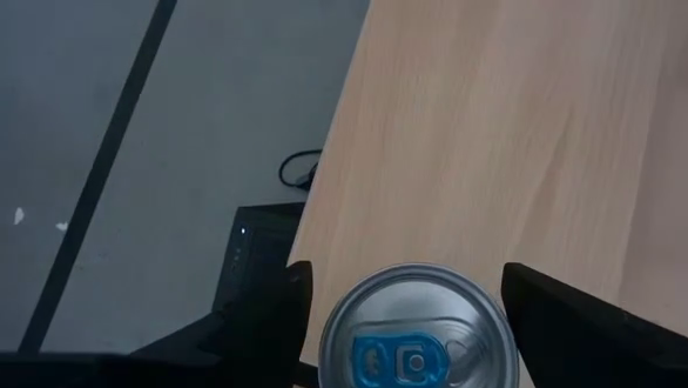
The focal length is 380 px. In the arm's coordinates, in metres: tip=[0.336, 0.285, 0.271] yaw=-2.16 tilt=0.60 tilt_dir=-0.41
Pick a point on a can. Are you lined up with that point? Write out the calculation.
Can: pixel (419, 353)
Spot straight below the gripper: (412, 281)
Gap right in the picture ~ 0.003 m
Gap up in the picture ~ -0.017 m
Picture right, in the arm's axes = (cos(yaw), sin(yaw)) = (cos(-2.16), sin(-2.16)) = (-0.556, -0.831)
Picture up, in the arm's axes = (-sin(yaw), cos(yaw)) = (0.831, -0.556)
Move = gap right * picture right + gap up * picture up = 0.003 * (-0.556, -0.831) + (-0.017) * (0.831, -0.556) = (-0.016, 0.007) m
New position = tip + move = (0.336, 0.285) + (-0.016, 0.007) = (0.320, 0.292) m
Distance to move = sqrt((-0.016)**2 + 0.007**2) = 0.017 m
Lined up (within 0.02 m)? 0.017 < 0.02, so yes
